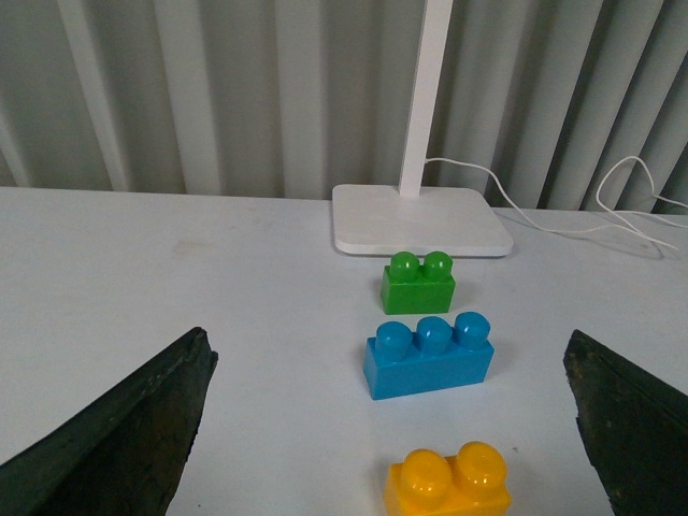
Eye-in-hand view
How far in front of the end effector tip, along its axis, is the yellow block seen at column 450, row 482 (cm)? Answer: 5.7 centimetres
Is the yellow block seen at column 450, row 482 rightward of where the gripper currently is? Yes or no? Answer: yes
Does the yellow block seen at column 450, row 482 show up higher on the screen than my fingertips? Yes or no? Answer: no
